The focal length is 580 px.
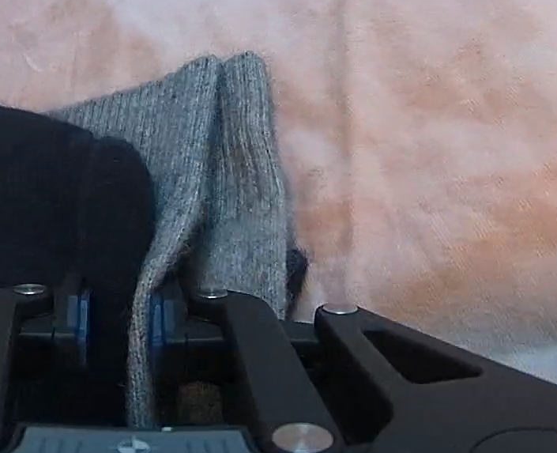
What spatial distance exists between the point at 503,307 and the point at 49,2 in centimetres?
26.3

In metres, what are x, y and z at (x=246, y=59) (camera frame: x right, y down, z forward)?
(-0.009, -0.048, 0.168)

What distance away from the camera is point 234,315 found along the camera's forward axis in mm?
96

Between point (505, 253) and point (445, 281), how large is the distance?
0.050ft

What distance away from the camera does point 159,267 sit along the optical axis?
0.125m

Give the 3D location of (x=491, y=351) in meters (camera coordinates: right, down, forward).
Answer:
(0.048, 0.028, 0.122)

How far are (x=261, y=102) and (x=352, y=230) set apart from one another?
0.136ft

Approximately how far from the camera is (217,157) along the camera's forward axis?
0.146 m

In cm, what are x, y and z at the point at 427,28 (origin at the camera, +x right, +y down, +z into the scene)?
(4.6, -5.5, 16.2)

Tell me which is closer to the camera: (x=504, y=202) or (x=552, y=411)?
(x=552, y=411)

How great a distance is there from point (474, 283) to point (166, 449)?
0.294 feet

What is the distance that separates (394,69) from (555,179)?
5.7cm

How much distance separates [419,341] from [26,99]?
218 millimetres

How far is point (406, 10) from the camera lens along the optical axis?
0.168 meters

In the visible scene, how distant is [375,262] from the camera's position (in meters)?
0.143

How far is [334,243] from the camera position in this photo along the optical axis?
14.9cm

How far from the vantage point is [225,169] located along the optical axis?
0.145m

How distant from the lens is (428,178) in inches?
5.70

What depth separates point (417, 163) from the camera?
148 millimetres

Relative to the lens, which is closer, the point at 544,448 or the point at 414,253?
the point at 544,448
